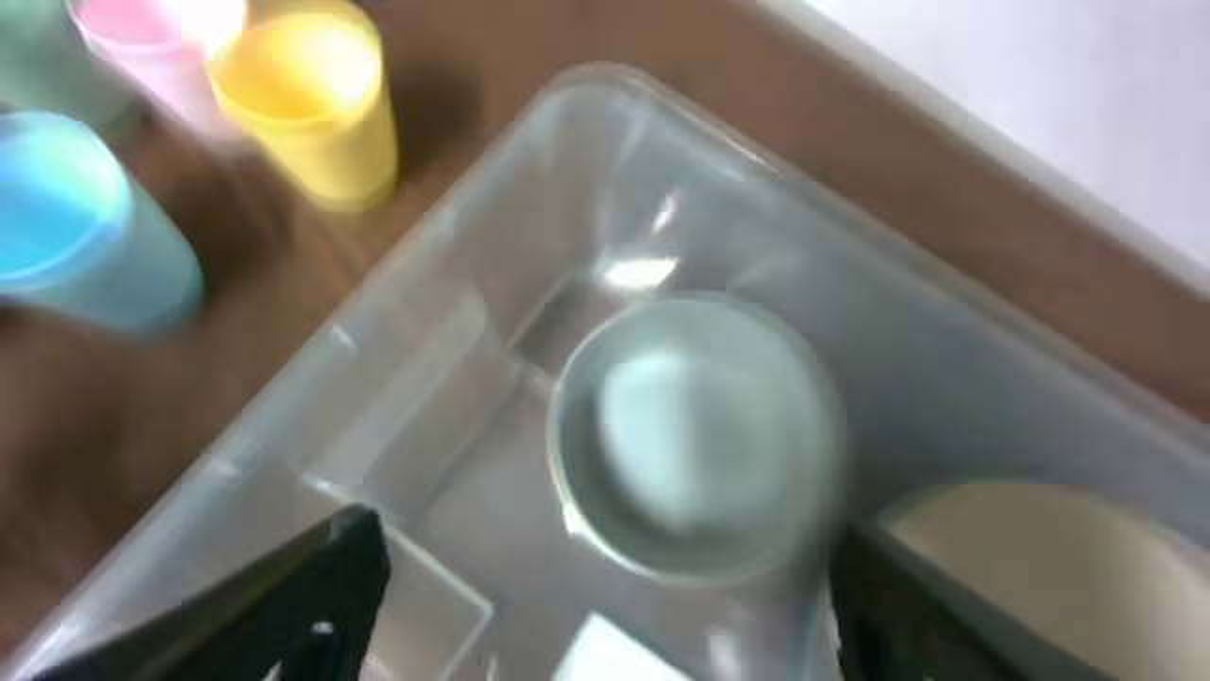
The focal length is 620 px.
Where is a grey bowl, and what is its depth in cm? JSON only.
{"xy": [698, 439], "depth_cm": 30.6}
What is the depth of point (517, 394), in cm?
32.4
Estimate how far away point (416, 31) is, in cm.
39.2
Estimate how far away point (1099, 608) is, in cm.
21.9
